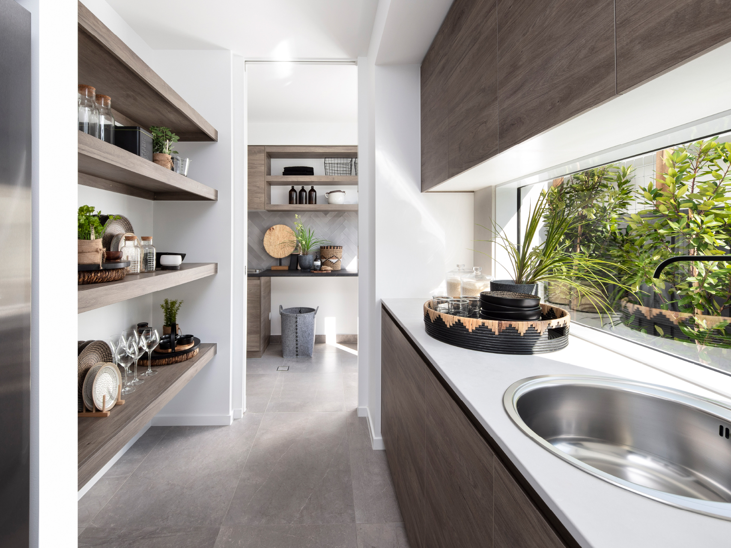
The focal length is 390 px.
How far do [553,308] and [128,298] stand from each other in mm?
1618

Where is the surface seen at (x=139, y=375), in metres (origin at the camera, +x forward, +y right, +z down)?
(2.02, -1.21, 0.54)

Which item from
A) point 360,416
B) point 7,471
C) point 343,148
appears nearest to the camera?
point 7,471

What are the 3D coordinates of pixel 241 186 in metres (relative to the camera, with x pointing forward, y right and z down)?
(2.55, -0.83, -0.58)

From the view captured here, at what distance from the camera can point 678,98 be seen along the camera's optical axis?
31.2 inches

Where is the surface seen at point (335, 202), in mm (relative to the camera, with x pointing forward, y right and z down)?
(4252, -343, -789)

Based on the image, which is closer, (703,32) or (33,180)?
(703,32)

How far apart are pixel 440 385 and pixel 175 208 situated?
2141mm

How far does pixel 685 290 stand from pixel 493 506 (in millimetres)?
885

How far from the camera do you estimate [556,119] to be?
0.91m

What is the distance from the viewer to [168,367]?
2140 mm

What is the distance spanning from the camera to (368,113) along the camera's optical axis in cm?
253

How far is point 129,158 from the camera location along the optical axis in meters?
1.48

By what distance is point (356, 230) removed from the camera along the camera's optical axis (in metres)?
4.58

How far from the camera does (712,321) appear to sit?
3.49 ft

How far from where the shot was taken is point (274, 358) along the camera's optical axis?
3.95 metres

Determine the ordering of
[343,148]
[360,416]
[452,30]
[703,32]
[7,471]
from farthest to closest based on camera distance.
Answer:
[343,148]
[360,416]
[452,30]
[7,471]
[703,32]

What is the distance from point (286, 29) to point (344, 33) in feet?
1.12

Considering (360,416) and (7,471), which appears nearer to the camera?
(7,471)

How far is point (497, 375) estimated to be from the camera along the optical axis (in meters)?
1.02

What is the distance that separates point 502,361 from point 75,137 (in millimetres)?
1319

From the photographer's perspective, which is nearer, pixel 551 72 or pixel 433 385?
pixel 551 72

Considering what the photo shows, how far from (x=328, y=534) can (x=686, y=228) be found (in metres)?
1.68
